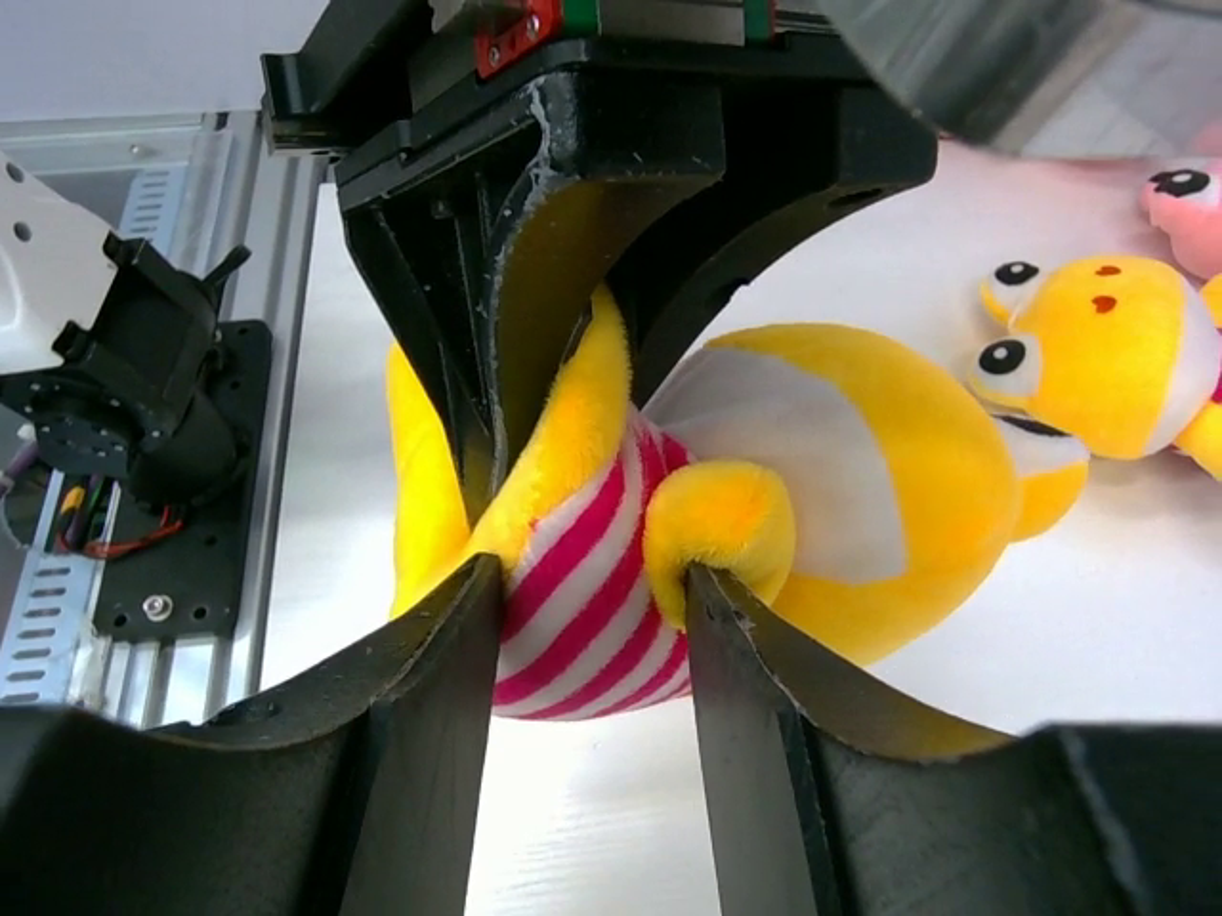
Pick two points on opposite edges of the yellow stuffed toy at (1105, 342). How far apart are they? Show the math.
Actual span ≈ 10.5 cm
Endpoints: (1092, 451), (1117, 256)
Span in the image = sqrt((1117 - 1092)^2 + (451 - 256)^2) = 197 px
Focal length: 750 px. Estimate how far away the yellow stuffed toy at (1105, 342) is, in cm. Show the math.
Distance from the camera = focal length * actual span / span in the image = 750 * 10.5 / 197 = 40.0 cm
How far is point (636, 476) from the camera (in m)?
0.136
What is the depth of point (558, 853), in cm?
33.5
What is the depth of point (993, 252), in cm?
49.6
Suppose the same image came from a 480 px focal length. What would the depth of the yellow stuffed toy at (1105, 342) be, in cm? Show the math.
Distance from the camera = focal length * actual span / span in the image = 480 * 10.5 / 197 = 25.6 cm
